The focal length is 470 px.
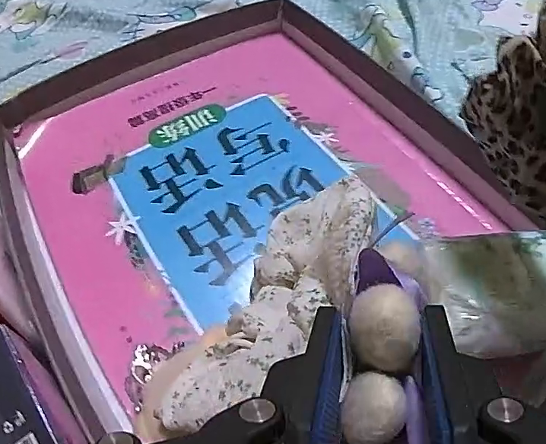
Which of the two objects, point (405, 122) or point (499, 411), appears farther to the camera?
point (405, 122)

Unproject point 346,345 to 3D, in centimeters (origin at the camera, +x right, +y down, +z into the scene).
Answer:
(1.7, 3.1, 11.3)

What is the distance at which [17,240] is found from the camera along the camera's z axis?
206mm

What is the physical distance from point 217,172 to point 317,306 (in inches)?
5.88

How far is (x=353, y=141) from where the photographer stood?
10.65 inches

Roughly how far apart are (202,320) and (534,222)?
17.3cm

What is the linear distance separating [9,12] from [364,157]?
15.88 inches

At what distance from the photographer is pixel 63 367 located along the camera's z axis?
0.169 m

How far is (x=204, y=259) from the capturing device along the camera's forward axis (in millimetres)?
224

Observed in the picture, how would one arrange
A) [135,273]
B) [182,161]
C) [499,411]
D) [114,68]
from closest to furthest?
[499,411] < [135,273] < [182,161] < [114,68]

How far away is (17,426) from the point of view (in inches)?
4.92

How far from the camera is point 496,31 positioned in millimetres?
340

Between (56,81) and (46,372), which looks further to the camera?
(56,81)

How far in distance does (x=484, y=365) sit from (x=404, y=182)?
0.176m

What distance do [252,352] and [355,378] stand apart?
0.030 meters

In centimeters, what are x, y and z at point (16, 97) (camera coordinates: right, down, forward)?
(-16.8, -7.4, 25.8)

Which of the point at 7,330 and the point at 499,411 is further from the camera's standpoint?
the point at 7,330

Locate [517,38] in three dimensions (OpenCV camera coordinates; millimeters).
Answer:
(81, -63, 134)

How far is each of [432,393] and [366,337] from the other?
2.3cm

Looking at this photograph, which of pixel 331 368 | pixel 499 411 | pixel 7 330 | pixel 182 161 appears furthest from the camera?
pixel 182 161

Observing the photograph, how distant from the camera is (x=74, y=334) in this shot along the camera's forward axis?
0.663 feet

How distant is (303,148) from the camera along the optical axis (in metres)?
0.267

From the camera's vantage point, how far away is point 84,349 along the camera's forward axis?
7.80 inches
